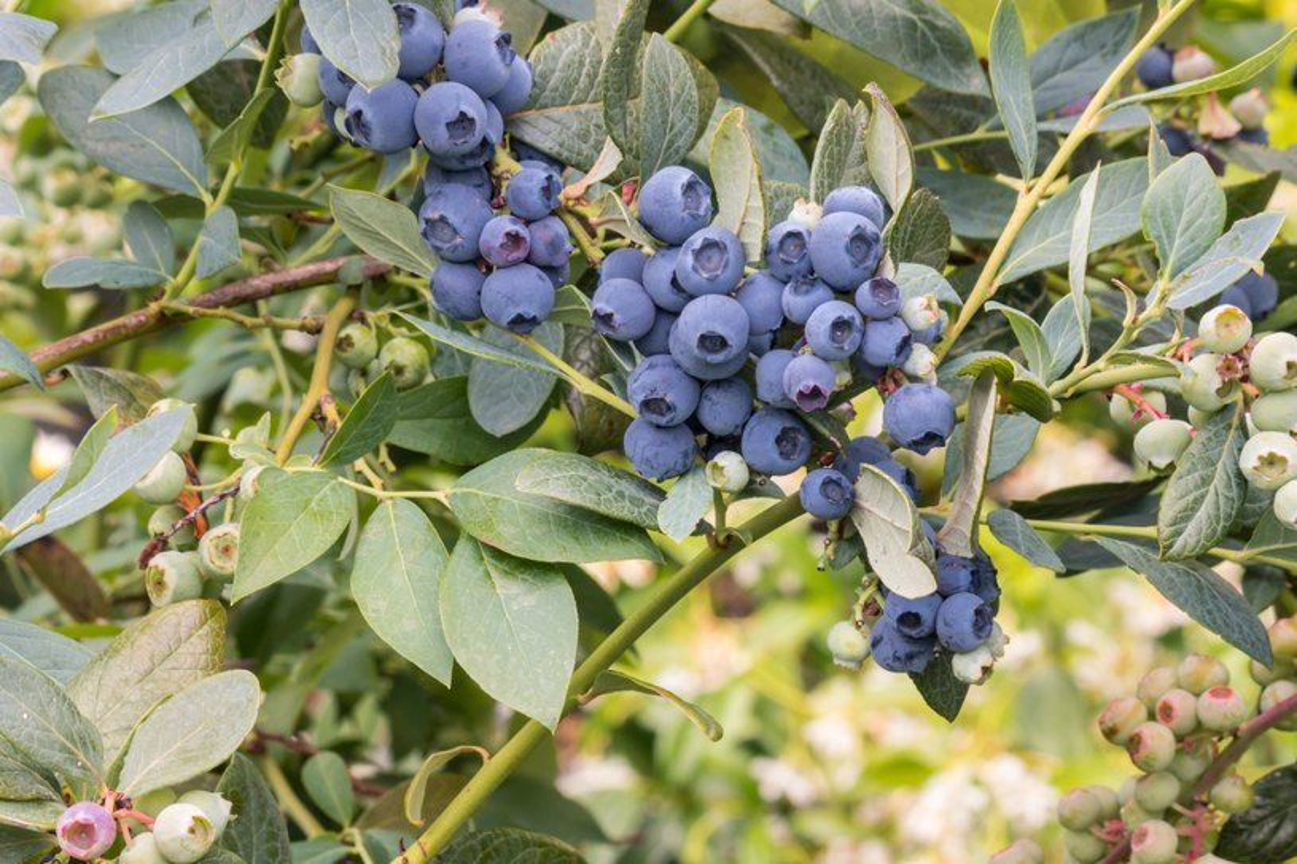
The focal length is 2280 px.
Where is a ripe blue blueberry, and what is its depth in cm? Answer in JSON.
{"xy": [675, 204], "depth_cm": 46.2}
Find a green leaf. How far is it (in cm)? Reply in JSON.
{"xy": [538, 519], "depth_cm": 49.1}
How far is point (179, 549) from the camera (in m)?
0.539
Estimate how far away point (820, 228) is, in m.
0.450
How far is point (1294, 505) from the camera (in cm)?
45.6
